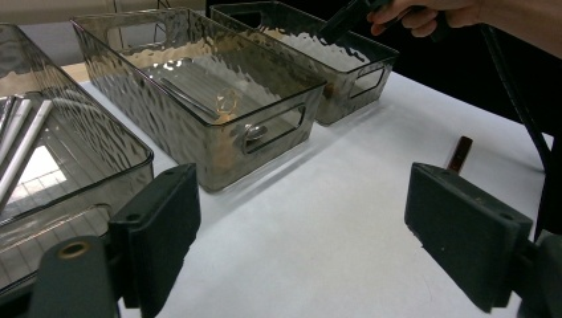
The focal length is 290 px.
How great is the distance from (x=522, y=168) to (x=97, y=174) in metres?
0.50

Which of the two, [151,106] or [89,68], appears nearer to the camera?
[151,106]

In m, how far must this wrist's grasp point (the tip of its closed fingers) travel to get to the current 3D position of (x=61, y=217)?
0.13

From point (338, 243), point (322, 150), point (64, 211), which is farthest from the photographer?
point (322, 150)

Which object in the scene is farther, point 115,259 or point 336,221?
point 336,221

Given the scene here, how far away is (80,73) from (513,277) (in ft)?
1.57

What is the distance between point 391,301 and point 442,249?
15.6cm

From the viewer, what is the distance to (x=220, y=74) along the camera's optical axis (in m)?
0.42

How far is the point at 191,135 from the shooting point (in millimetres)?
235

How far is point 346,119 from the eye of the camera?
0.40m

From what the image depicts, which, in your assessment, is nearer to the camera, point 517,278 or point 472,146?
point 517,278

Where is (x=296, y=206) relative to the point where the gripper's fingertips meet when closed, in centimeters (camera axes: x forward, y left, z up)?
(15.5, -0.5, -3.6)

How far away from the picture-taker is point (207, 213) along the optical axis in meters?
0.24

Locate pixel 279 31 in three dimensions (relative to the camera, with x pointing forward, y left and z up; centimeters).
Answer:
(55.5, 0.4, 24.8)

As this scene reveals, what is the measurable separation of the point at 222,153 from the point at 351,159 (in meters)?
0.16

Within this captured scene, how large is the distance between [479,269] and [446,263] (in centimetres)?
1.2

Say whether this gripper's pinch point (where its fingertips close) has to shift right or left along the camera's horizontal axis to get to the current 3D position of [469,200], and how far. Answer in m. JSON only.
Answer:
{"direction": "right", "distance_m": 0.040}

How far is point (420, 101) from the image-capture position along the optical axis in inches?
19.07

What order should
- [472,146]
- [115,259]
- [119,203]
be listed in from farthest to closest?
[472,146] > [119,203] > [115,259]

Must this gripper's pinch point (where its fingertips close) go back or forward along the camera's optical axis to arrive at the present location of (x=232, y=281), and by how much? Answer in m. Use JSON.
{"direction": "forward", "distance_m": 0.092}

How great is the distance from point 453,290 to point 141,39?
459mm

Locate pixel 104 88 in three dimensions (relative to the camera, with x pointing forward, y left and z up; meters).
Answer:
(0.338, 0.209, 0.084)

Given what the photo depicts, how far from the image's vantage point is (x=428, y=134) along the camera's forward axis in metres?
0.41

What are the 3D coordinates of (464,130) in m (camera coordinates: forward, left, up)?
(0.432, -0.278, 0.044)

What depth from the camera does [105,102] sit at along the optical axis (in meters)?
0.34

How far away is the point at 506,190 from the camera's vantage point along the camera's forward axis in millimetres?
339

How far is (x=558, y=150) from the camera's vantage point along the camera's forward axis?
0.44 metres
